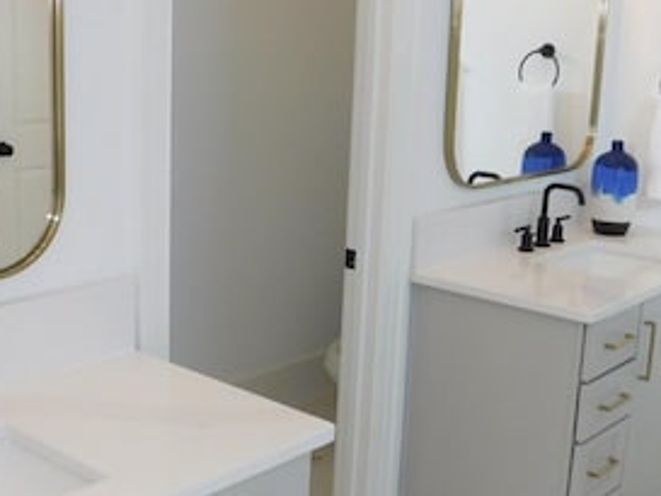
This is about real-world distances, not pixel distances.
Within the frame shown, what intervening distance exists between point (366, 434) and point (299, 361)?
1299 millimetres

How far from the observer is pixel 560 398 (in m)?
2.42

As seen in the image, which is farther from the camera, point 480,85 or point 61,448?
point 480,85

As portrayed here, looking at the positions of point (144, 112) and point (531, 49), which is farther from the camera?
point (531, 49)

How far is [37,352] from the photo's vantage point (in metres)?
1.78

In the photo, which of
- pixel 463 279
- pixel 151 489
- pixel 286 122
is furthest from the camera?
pixel 286 122

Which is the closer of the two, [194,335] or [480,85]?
[480,85]

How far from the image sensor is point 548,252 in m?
2.91

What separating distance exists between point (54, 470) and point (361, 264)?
1.17m

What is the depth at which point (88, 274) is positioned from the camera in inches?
73.6

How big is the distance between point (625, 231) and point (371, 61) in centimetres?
113

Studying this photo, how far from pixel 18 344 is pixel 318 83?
224 centimetres

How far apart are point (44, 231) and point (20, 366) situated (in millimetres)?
243

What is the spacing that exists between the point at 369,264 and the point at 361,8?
0.63m

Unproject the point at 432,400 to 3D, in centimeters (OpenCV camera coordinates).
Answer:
(27, 40, 266)

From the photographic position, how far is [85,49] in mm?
1788

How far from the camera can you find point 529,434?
249 cm

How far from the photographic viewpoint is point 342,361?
8.74ft

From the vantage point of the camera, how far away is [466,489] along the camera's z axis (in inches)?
104

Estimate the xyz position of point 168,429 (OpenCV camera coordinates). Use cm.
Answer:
(-26, 29, 161)

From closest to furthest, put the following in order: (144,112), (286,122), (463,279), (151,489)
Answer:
(151,489)
(144,112)
(463,279)
(286,122)

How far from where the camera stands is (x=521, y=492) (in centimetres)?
252

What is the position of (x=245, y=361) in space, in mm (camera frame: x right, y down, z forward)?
(-316, 422, 3728)
